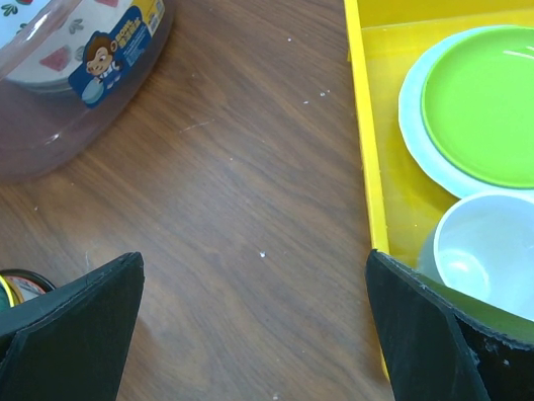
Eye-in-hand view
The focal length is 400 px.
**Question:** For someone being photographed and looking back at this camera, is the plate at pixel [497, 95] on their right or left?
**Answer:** left

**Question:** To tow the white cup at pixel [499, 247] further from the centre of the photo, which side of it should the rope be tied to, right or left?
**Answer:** right

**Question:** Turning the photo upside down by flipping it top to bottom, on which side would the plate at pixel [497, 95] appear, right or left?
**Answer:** right

